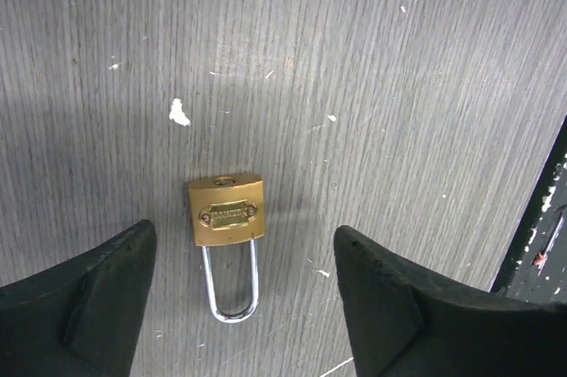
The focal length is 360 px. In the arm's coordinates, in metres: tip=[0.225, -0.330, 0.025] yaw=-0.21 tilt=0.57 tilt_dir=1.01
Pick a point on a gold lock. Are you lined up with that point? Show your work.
Gold lock: pixel (225, 196)
Spot straight below the gripper: (242, 230)
Offset right in the picture: about -0.008 m
Offset up in the picture: about 0.017 m
Picture right, in the arm's axes = (cos(yaw), sin(yaw)) = (cos(-0.21), sin(-0.21)) = (0.978, -0.208)
Picture up, in the arm's axes = (-sin(yaw), cos(yaw)) = (0.208, 0.978)
Move = offset right * picture right + offset up * picture up = -0.008 * (0.978, -0.208) + 0.017 * (0.208, 0.978) = (-0.004, 0.018) m
New position = tip + move = (0.225, -0.330) + (-0.004, 0.018) = (0.221, -0.312) m
Distance to move = sqrt((-0.004)^2 + 0.018^2) = 0.018 m
Lined up (within 0.02 m)? 0.018 < 0.02, so yes
